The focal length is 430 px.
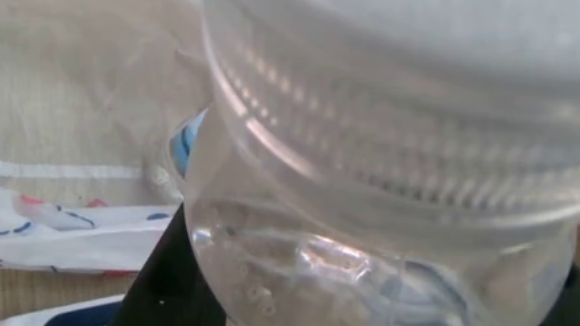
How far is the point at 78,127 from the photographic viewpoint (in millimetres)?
327

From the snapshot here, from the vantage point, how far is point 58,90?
326 millimetres

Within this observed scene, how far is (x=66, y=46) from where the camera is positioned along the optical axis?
336 mm

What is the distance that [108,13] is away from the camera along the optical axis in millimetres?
356

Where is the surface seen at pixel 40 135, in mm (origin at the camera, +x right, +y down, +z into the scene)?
(-176, -19, 307)

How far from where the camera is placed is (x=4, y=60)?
0.31 metres

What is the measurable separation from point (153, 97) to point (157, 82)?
0.046 feet

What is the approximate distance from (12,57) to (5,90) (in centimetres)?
2.7

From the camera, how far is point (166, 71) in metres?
0.39

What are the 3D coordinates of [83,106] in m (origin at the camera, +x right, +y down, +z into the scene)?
(-0.158, -0.043, 0.335)

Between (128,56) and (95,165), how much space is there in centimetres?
10.1

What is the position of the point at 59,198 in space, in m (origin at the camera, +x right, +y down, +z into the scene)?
(-0.159, 0.025, 0.298)

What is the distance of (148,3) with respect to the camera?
374mm

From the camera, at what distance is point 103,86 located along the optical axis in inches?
13.73

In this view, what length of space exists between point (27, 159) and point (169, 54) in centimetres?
15.1

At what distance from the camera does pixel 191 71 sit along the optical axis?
0.40m

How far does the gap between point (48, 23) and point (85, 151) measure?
0.10m
